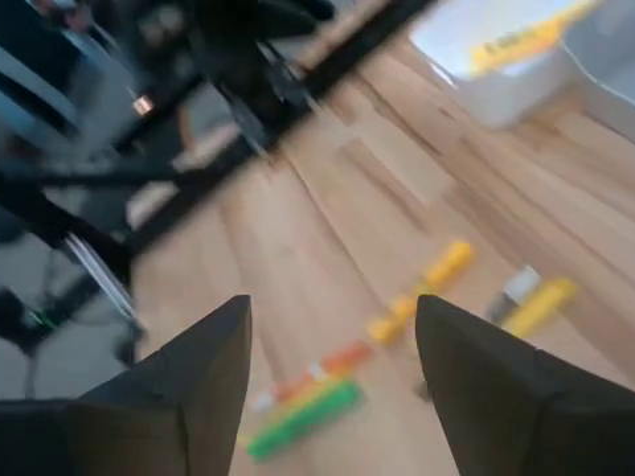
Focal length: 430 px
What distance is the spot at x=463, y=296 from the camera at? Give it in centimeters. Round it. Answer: The spot at x=463, y=296 sits about 38 cm away.
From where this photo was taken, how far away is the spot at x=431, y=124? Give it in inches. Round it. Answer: Looks like 20 in.
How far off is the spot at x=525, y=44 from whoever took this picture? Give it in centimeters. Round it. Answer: Maybe 48 cm.
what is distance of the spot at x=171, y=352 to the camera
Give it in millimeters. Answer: About 71 mm.
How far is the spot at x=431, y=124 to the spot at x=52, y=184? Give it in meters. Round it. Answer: About 0.53 m apart.
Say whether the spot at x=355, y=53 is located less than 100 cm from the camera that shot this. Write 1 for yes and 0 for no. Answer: 1
